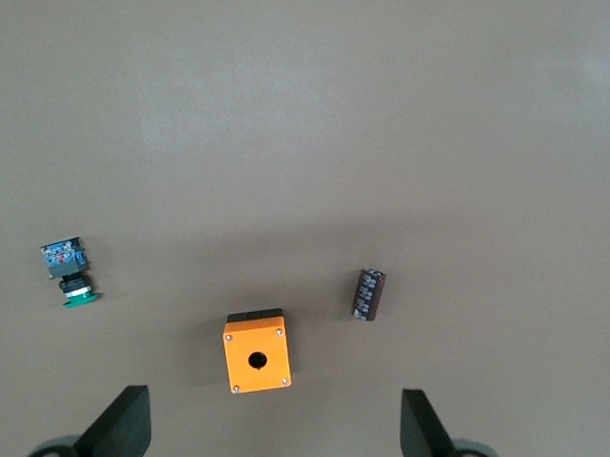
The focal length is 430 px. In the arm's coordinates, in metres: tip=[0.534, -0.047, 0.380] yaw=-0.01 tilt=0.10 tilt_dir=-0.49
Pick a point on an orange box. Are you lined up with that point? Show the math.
Orange box: pixel (254, 335)
Going straight down, the gripper lands at: (269, 242)
Gap right in the image ≈ -0.019 m
Gap up in the image ≈ -0.099 m
Image right, in the arm's axes = (cos(yaw), sin(yaw)) = (cos(-0.01), sin(-0.01)) = (1.000, -0.010)
Image up, in the arm's axes = (-sin(yaw), cos(yaw)) = (0.010, 1.000)
Move = gap right × image right + gap up × image up = -0.019 × (1.000, -0.010) + (-0.099) × (0.010, 1.000) = (-0.020, -0.099) m
Goal = tip + move = (0.534, -0.047) + (-0.020, -0.099) = (0.514, -0.146) m
Length of the move = √((-0.020)² + (-0.099)²) = 0.101 m
Lined up (within 0.02 m)? 0.101 ≥ 0.02, so no
